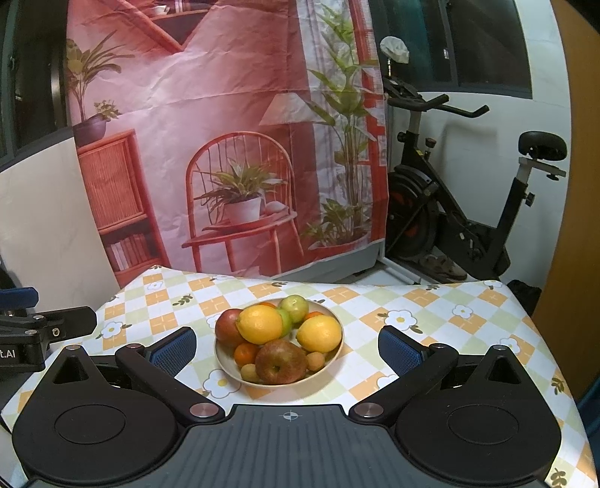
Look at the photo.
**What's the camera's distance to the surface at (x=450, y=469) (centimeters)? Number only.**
3.4

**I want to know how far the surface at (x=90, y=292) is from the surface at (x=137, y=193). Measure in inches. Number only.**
25.3

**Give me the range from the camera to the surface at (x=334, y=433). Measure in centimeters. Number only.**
5.0

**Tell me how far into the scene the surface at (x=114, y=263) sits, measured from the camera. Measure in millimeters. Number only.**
837

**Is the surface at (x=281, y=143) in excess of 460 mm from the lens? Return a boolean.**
true

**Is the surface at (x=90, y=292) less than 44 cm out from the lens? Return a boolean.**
false

